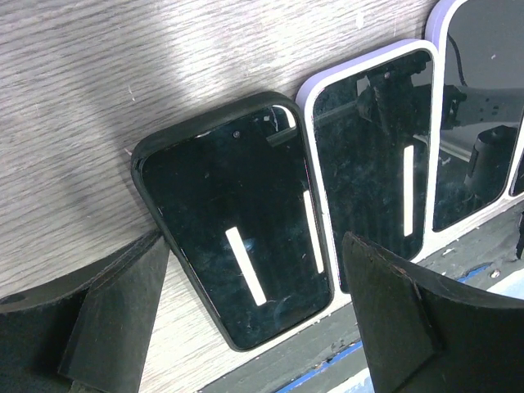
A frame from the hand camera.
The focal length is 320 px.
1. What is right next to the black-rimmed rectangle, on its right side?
A glossy black panel with a pale lavender rim is right next to it.
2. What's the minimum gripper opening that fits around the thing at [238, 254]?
About 75 mm across.
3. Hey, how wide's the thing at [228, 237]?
Close to 71 mm.
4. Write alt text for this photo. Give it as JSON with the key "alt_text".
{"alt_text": "Two dark gripper fingers reach toward a shiny black rounded rectangle on a pale wood-grain surface, beside a row of similar black panels with lavender edges."}
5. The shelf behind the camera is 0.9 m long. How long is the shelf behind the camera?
The shelf behind the camera is 0.9 m long.
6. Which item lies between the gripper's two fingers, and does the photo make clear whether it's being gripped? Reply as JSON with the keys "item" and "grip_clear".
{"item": "glossy black rectangular object with rounded corners", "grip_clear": false}
